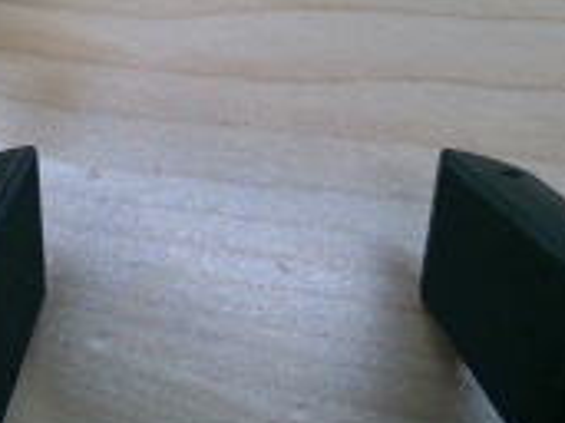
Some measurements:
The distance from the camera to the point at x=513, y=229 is 0.081 m.
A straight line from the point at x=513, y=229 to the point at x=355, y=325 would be 0.033 m long.
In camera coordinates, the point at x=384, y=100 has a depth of 0.127 m.
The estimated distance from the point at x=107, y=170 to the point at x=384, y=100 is 0.049 m.
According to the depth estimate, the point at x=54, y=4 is 0.127 m from the camera.
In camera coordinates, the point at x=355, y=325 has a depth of 0.107 m.
